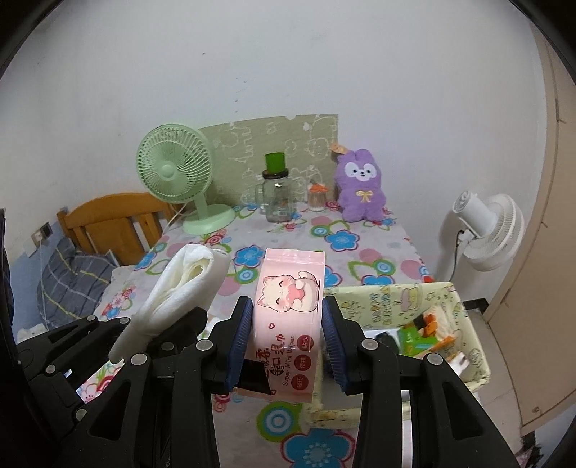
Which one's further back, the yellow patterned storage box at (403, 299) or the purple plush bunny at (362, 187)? The purple plush bunny.
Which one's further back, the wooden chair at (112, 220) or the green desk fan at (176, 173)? The wooden chair.
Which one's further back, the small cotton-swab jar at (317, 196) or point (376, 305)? The small cotton-swab jar at (317, 196).
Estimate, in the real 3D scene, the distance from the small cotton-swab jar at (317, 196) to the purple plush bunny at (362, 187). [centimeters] About 13.4 cm.
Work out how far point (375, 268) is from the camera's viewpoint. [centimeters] About 42.5 cm.
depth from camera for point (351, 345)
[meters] About 0.079 m.
